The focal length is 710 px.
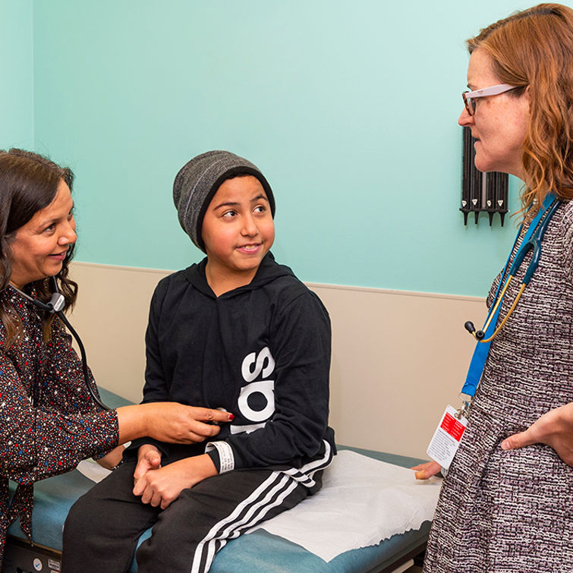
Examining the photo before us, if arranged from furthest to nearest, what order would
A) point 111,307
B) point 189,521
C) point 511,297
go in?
1. point 111,307
2. point 189,521
3. point 511,297

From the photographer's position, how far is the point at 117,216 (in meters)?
2.72

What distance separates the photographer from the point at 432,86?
79.5 inches

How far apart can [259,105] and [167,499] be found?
1352 millimetres

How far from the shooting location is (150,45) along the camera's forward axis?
2.56 m

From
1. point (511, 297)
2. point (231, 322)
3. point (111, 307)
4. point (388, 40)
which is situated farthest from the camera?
point (111, 307)

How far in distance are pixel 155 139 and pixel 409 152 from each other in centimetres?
99

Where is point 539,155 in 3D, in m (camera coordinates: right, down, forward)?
(0.37, -0.19, 1.05)

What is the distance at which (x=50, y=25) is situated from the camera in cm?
283

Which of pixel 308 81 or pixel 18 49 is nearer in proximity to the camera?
pixel 308 81

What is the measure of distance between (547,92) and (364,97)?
113cm

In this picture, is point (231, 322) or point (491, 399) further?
point (231, 322)

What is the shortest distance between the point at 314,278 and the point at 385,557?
98 cm

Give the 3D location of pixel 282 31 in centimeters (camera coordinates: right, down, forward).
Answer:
(-1, -81, 226)

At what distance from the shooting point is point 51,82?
2.86 metres

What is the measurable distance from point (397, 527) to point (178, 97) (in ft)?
5.41

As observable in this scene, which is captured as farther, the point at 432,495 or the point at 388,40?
the point at 388,40

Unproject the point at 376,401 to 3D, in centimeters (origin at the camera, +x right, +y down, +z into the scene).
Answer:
(28, 36, 220)

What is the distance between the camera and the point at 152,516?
1.55 metres

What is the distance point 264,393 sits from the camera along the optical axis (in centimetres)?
162

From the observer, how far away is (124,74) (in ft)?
8.67

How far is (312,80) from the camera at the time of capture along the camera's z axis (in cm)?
222

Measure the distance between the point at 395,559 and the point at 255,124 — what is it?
4.65ft
